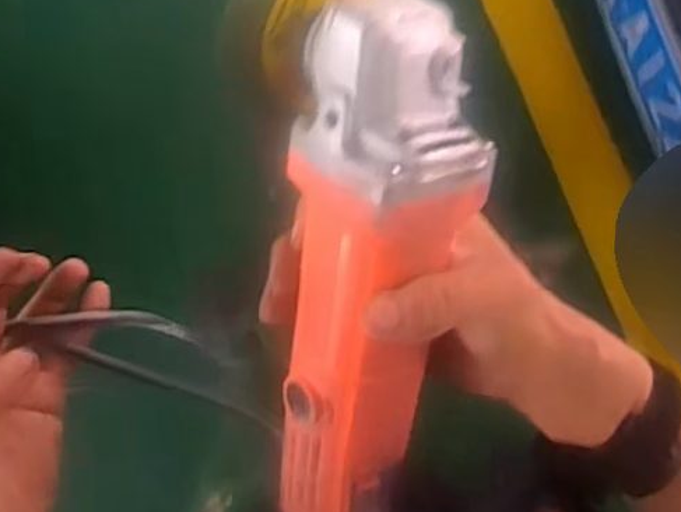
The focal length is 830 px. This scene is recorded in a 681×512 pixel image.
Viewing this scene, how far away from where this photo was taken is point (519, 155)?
65.69 inches

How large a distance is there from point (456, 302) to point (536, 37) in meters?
1.36

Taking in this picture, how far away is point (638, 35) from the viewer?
1136mm

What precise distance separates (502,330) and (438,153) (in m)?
0.09

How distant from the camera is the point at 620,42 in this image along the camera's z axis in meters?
1.18

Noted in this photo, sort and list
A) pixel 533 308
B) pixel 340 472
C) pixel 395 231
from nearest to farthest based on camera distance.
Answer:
pixel 395 231
pixel 533 308
pixel 340 472

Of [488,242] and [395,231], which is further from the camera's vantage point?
[488,242]

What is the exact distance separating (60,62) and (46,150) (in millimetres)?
184

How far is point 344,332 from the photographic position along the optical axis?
0.35 meters

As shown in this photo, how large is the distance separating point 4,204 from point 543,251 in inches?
42.41

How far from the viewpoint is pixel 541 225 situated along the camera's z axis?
1657 millimetres

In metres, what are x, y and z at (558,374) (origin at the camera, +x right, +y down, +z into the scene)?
(0.100, 0.054, 0.387)

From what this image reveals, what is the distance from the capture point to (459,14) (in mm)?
1708

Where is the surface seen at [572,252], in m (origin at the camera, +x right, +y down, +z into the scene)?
(0.450, -0.007, 1.625)

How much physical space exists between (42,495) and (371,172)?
0.838ft

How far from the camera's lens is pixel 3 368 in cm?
39.3

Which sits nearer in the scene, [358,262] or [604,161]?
[358,262]

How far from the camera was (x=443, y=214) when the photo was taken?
329 mm

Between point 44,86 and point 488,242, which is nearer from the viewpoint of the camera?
point 488,242

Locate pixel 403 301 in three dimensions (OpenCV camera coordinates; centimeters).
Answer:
(2.5, 1.8, 33.0)

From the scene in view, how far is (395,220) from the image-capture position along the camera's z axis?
31.4 cm

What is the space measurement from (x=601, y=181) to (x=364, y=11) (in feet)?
4.58

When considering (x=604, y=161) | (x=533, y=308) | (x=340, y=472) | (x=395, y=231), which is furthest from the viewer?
(x=604, y=161)
